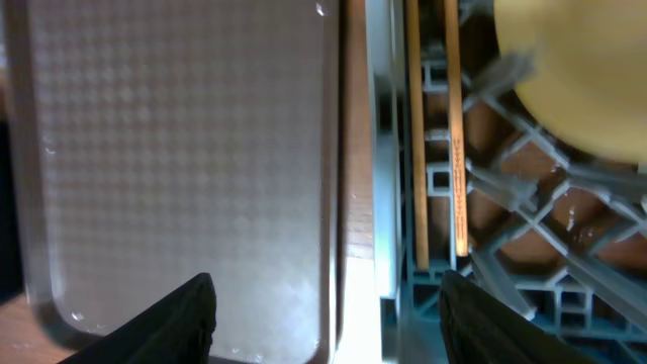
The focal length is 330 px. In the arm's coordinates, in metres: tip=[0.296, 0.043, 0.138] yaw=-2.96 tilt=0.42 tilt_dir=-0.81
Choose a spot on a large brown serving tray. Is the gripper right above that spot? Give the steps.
Large brown serving tray: pixel (173, 152)
Spot straight below the gripper: (369, 216)
Offset right in the picture ≈ -0.157 m
Offset up in the picture ≈ 0.044 m
Picture right, in the arm's axes = (cos(yaw), sin(yaw)) = (cos(-2.96), sin(-2.96)) = (-0.984, -0.181)
Picture up, in the arm's axes = (-sin(yaw), cos(yaw)) = (0.181, -0.984)
Move = offset right × picture right + offset up × picture up = -0.157 × (-0.984, -0.181) + 0.044 × (0.181, -0.984) = (0.162, -0.015) m
New position = tip + move = (0.296, 0.043) + (0.162, -0.015) = (0.458, 0.028) m
Distance to move = √(0.162² + (-0.015)²) = 0.163 m
Lined up (within 0.02 m)? 0.163 ≥ 0.02, so no
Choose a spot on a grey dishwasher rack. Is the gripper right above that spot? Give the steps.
Grey dishwasher rack: pixel (389, 203)
Spot straight below the gripper: (369, 216)
Offset right in the picture ≈ 0.017 m
Offset up in the picture ≈ 0.023 m
Picture right, in the arm's axes = (cos(yaw), sin(yaw)) = (cos(-2.96), sin(-2.96)) = (-0.984, -0.181)
Picture up, in the arm's axes = (-sin(yaw), cos(yaw)) = (0.181, -0.984)
Move = offset right × picture right + offset up × picture up = 0.017 × (-0.984, -0.181) + 0.023 × (0.181, -0.984) = (-0.013, -0.026) m
New position = tip + move = (0.296, 0.043) + (-0.013, -0.026) = (0.283, 0.017) m
Distance to move = √((-0.013)² + (-0.026)²) = 0.029 m
Lined up (within 0.02 m)? 0.029 ≥ 0.02, so no
